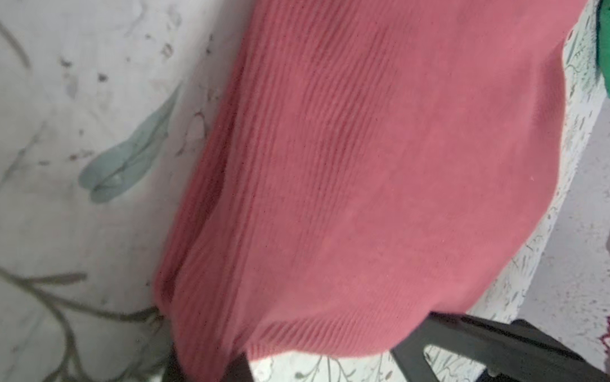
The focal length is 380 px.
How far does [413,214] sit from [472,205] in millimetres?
43

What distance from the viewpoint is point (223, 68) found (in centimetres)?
7.8

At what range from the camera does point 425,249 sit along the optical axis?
0.506 ft

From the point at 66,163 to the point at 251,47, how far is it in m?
0.044

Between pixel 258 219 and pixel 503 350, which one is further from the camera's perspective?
pixel 503 350

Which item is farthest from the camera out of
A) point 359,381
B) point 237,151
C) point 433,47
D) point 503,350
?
point 359,381

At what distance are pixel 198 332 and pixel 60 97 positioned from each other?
5.4 centimetres

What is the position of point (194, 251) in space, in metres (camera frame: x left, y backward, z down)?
(0.026, -0.085, 0.013)

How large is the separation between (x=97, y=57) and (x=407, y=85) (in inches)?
3.05

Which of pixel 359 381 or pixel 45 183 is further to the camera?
pixel 359 381

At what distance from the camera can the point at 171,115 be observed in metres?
0.072

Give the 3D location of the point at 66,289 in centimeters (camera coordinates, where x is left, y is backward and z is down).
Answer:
(4.6, -6.7, 1.8)

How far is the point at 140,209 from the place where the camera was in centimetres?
7.4

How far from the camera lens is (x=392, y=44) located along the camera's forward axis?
0.317ft

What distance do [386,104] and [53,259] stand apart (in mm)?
83

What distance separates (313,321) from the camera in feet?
0.406

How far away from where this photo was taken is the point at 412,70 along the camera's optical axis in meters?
0.104

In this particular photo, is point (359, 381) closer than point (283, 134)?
No

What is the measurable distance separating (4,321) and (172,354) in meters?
0.034

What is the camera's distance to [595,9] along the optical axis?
1.203 feet

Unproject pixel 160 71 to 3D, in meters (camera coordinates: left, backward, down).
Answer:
(0.028, -0.067, -0.021)

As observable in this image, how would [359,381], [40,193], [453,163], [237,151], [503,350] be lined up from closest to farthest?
[40,193]
[237,151]
[453,163]
[503,350]
[359,381]

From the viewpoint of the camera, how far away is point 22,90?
4.9cm
